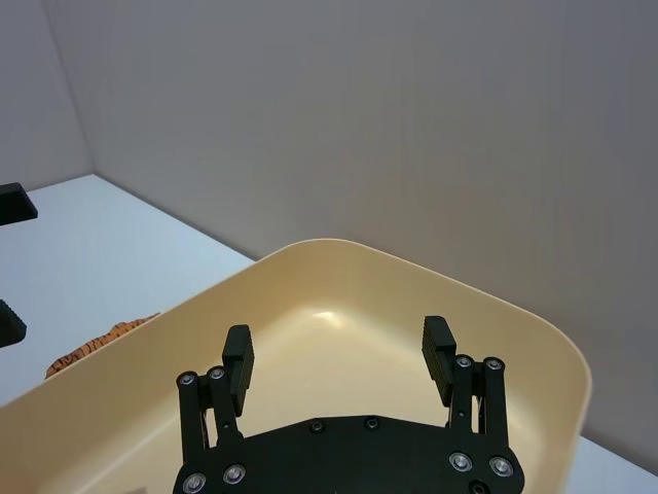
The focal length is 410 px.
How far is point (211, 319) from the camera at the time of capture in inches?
12.21

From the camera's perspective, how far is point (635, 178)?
203 mm

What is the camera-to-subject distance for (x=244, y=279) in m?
0.322

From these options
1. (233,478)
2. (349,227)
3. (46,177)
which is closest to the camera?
(233,478)

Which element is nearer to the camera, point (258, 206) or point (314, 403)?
point (314, 403)

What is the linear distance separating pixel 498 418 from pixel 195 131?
16.03 inches

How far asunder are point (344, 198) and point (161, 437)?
228mm

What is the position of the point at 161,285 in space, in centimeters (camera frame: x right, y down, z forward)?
(-17.7, 4.1, 43.2)

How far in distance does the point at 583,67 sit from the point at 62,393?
33.7cm

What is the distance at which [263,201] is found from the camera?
419 millimetres

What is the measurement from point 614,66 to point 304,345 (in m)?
0.282

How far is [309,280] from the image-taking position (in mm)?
371

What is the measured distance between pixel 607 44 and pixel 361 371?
261mm

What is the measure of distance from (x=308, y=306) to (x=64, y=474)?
214 mm

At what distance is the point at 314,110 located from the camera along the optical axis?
321 millimetres

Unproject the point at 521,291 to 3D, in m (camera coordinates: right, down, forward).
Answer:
(0.133, 0.030, 0.276)

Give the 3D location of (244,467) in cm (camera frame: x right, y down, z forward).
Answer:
(-2.2, 5.7, 10.5)

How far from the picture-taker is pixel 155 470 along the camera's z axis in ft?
0.872

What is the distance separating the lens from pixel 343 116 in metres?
0.305

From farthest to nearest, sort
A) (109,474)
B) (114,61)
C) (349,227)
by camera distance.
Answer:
(114,61)
(349,227)
(109,474)

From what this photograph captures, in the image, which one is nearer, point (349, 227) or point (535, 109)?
point (535, 109)

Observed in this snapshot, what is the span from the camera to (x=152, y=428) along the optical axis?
0.286 metres

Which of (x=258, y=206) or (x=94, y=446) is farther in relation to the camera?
(x=258, y=206)
